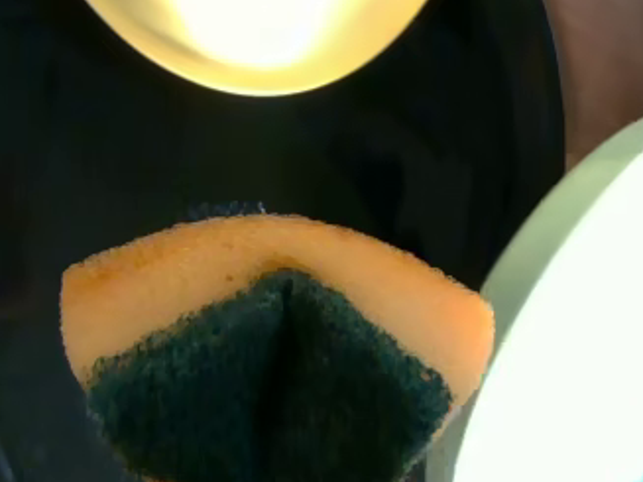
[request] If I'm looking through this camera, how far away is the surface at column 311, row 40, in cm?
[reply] 27.2 cm.
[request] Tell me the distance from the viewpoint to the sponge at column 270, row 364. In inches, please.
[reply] 2.8 in.
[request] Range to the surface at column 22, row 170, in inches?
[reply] 8.8 in.
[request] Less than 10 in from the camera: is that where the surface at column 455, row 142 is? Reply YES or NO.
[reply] NO.
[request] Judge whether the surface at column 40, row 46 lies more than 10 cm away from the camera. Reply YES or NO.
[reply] YES.
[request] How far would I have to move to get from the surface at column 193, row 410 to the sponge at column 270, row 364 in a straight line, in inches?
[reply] 0.4 in.
